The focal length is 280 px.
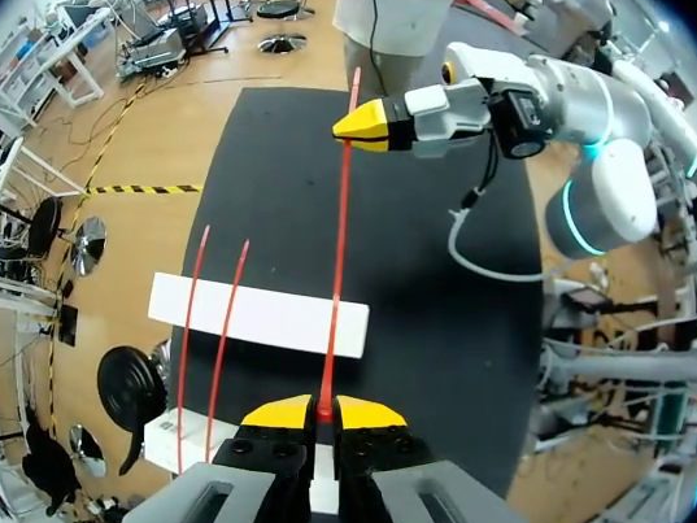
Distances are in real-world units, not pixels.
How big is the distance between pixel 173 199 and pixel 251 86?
0.921m

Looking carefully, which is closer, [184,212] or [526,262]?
[526,262]

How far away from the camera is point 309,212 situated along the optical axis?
1.480ft

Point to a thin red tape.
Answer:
(339, 257)

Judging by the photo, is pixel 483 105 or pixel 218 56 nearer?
pixel 483 105

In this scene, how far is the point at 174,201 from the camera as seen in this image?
123.1 centimetres

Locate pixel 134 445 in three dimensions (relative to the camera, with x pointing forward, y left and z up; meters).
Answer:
(0.403, 0.522, -0.449)

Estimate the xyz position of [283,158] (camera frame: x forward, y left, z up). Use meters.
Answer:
(0.472, 0.116, 0.190)

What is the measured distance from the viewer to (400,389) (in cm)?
39.6

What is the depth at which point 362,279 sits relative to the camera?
0.433 m

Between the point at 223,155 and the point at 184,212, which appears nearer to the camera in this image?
the point at 223,155

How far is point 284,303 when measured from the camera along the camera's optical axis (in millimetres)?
305

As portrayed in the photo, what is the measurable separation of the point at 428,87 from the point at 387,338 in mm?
348

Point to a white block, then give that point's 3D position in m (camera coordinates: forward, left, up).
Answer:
[258,323], at (0.295, 0.101, -0.070)

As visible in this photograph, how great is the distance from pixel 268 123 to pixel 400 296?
417mm

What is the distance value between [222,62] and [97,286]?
1.805 m

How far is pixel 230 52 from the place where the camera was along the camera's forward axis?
5.209ft

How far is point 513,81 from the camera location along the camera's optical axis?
162mm

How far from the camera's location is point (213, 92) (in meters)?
1.444
